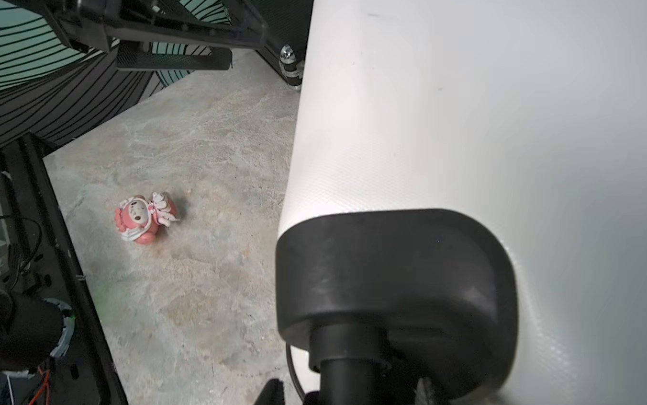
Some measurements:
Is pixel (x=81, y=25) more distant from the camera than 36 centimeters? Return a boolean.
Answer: false
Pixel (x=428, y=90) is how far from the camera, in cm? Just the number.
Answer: 11.3
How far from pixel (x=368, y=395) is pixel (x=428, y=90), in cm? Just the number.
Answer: 9.2
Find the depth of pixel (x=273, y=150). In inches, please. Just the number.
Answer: 16.7
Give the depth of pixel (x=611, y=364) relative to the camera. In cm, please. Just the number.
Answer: 7.7
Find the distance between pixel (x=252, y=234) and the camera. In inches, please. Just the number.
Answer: 14.6
